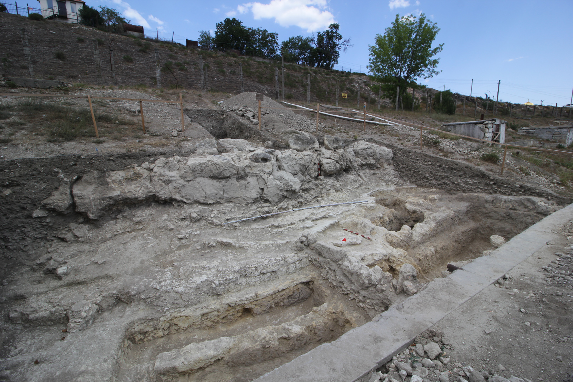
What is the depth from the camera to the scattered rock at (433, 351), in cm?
313.5
